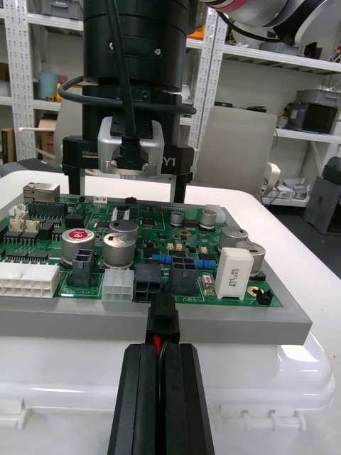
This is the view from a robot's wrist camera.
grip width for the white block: 0.015m
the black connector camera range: 0.135m
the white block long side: 0.025m
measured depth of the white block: 0.131m
